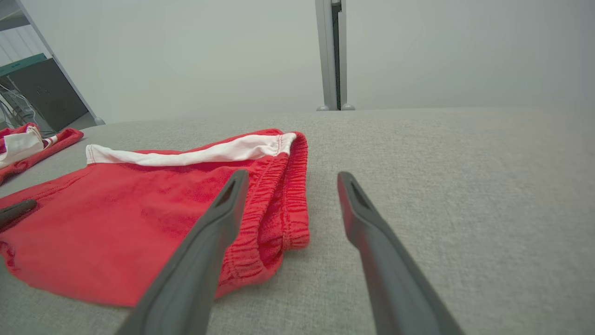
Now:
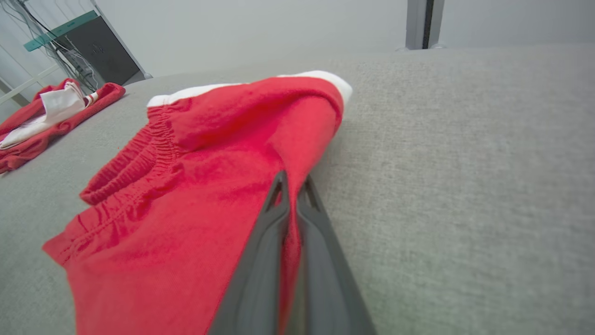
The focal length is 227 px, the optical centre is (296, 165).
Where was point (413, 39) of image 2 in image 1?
[330, 101]
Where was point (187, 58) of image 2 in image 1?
[141, 106]
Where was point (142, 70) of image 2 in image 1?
[92, 114]
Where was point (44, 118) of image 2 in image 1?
[4, 157]
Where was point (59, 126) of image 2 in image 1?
[17, 165]
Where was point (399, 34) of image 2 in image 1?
[319, 96]
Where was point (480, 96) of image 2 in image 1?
[334, 142]
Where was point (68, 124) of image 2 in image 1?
[25, 163]
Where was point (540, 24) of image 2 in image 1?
[411, 91]
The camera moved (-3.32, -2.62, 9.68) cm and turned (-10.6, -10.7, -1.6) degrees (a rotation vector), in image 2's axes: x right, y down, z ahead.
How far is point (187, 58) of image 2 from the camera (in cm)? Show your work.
In image 1: (141, 106)
Lens distortion: small
With the camera's turn undone = (141, 106) rotated by (10.6, 10.7, 1.6) degrees = (191, 63)
Parallax in y = 63 - 58 = 5 px, too small to triangulate
Estimated depth ~ 78.0 cm
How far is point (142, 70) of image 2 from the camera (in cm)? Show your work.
In image 1: (92, 114)
Lens distortion: too large to triangulate
Estimated depth ~ 93.7 cm
